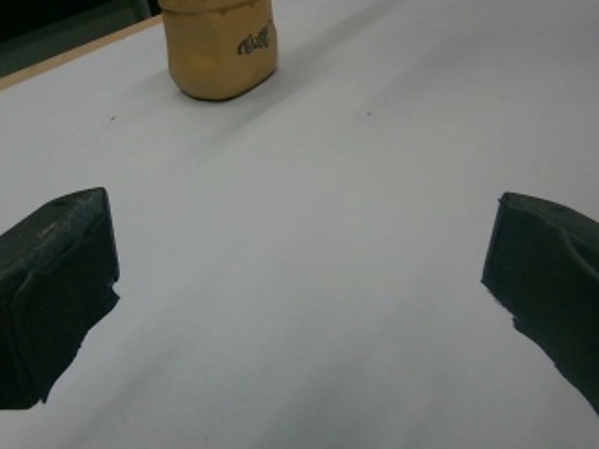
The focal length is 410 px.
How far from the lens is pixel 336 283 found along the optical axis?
0.168 meters

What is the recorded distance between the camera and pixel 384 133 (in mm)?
247

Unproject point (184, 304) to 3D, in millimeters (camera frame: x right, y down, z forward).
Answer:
(-48, 33, 165)

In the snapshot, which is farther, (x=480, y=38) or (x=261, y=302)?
(x=480, y=38)

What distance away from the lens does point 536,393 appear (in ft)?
0.434

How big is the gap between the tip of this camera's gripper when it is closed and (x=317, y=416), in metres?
0.062

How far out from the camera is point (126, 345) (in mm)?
153

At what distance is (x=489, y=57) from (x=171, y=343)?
0.300 m

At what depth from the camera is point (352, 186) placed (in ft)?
0.699

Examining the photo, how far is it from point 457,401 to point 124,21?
1.942 m

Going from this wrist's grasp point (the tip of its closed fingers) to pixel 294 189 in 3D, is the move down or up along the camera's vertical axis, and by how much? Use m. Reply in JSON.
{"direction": "up", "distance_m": 0.020}

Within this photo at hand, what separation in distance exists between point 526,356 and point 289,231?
4.11 inches

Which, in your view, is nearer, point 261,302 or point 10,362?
point 10,362

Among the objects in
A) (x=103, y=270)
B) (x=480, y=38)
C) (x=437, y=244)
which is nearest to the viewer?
(x=103, y=270)

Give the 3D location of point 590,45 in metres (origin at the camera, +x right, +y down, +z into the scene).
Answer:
(0.213, -0.131, 0.311)

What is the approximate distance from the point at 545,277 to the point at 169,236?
0.521 feet

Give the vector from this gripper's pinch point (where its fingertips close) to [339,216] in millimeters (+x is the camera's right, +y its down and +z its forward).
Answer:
(17, -6, 85)

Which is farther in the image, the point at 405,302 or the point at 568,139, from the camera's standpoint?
the point at 568,139

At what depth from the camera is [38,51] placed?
1448 mm

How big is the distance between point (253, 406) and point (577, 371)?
0.093 m

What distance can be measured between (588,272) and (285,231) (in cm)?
13.3

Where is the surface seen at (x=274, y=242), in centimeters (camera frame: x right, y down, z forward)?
(-1.2, 0.8, 18.7)

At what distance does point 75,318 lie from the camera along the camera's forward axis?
75 mm

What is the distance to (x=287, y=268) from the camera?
0.576ft

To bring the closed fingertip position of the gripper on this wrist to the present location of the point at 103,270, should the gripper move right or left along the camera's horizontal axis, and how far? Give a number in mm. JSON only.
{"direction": "left", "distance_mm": 44}

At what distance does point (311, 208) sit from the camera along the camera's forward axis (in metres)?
0.202

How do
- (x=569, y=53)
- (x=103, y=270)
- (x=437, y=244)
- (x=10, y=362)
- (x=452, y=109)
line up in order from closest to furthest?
(x=10, y=362), (x=103, y=270), (x=437, y=244), (x=452, y=109), (x=569, y=53)
